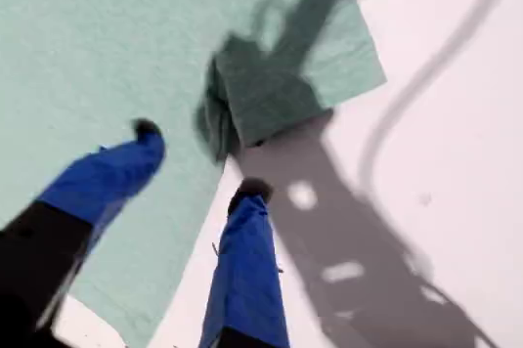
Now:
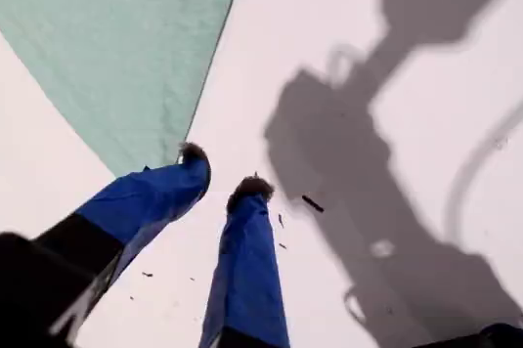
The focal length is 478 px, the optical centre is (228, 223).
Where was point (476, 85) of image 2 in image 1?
[364, 148]
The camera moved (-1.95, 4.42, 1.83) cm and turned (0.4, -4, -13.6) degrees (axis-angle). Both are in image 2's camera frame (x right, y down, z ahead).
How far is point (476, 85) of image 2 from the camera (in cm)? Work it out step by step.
In image 1: (364, 148)
Lens distortion: small
Without the rotation = (364, 148) rotated by (-0.4, 4, 13.6) degrees = (414, 188)
Shift in y = 188 - 85 = 103 px
Pixels from centre = 188 - 223 = -35 px
Depth = (focal length * move down - pixels from centre * move ahead) / shift = (478 * 4.42 - (-35) * 1.83) / 103 = (2112.76 - (-64.05)) / 103 = 2176.81 / 103 = 21.1 cm
